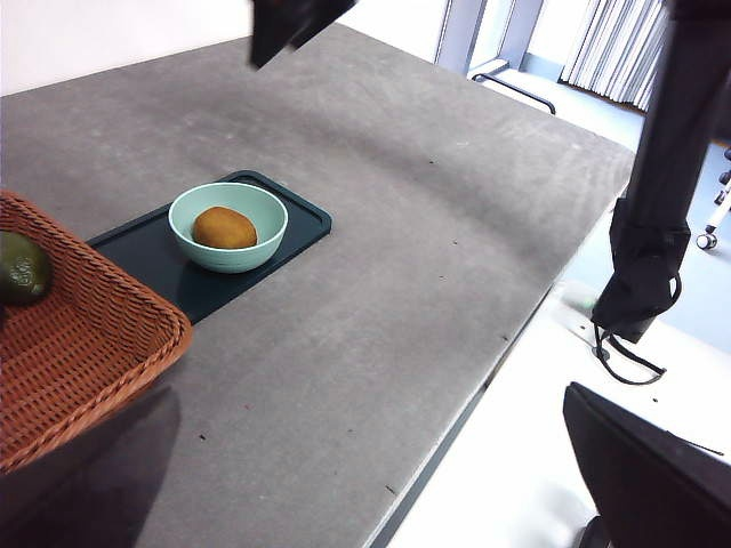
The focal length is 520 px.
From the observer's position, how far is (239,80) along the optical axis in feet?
2.99

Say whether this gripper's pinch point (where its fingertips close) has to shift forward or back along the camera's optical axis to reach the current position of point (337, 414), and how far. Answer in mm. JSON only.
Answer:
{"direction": "forward", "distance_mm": 337}

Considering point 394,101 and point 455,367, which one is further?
point 394,101

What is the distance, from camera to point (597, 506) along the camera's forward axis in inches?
4.24

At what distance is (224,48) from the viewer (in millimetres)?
1000

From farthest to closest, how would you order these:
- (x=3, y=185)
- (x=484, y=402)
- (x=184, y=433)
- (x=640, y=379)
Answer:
1. (x=3, y=185)
2. (x=640, y=379)
3. (x=484, y=402)
4. (x=184, y=433)

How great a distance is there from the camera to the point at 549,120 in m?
1.01

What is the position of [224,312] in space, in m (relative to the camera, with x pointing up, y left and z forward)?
(-0.038, 0.152, 0.526)

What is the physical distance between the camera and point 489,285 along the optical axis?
62.2cm

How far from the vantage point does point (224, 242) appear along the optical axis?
0.54 meters

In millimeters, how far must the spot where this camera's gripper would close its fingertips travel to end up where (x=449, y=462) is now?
353

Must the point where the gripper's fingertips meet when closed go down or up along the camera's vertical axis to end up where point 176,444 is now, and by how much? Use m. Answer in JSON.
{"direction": "down", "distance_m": 0.106}

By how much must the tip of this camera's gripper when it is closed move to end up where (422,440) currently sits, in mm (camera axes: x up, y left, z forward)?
(-115, -41, 332)

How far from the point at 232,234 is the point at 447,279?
25.2cm

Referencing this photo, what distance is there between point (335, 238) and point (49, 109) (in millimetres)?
470

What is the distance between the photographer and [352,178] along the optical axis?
2.447ft

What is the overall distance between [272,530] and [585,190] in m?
0.69

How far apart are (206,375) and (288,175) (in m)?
0.35

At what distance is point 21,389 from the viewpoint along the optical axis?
1.374ft

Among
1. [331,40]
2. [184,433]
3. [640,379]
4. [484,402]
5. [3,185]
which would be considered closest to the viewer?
[184,433]

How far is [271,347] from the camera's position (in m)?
0.50

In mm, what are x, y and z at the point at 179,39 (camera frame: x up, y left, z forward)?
(429, 353, 948)

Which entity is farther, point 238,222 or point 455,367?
point 238,222

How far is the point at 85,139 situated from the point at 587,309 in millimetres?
687

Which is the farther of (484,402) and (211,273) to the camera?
(211,273)

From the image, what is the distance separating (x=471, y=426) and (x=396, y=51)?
917mm

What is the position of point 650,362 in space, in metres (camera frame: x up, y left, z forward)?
(-0.095, -0.298, 0.563)
